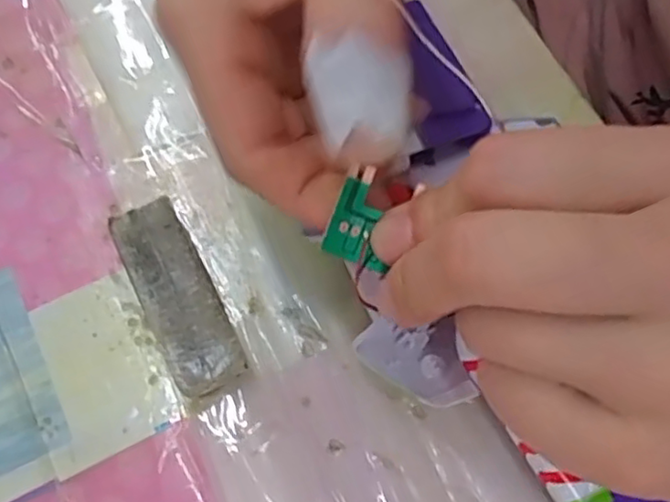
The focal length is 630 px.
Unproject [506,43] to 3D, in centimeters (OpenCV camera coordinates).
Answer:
(7.4, -8.9, 26.9)

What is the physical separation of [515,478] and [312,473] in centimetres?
6.7

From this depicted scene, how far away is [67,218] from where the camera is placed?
0.234 metres

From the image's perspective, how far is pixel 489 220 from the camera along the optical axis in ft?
0.389

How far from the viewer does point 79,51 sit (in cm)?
26.0

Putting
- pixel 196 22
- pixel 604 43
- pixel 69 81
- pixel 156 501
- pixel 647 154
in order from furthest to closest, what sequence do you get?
pixel 604 43 → pixel 69 81 → pixel 156 501 → pixel 196 22 → pixel 647 154

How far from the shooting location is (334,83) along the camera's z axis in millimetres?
137

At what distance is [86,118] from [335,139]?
148 mm

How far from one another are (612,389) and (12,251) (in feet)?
0.677

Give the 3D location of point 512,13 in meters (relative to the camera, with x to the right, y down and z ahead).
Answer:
(0.078, -0.104, 0.276)

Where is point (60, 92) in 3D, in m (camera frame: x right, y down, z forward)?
(-0.112, -0.064, 0.253)

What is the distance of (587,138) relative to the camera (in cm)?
12.5

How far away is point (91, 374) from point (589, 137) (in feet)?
0.575

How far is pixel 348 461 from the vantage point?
208 mm

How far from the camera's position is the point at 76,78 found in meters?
0.255

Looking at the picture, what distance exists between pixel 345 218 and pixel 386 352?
61 millimetres

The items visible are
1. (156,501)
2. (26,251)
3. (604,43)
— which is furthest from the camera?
(604,43)

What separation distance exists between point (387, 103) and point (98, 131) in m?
0.152

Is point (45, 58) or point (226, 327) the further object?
point (45, 58)

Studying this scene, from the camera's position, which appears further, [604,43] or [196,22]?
[604,43]

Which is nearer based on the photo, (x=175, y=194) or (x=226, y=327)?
(x=226, y=327)

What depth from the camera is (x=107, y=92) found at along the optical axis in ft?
0.827

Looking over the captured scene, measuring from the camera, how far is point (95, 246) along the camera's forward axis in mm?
231
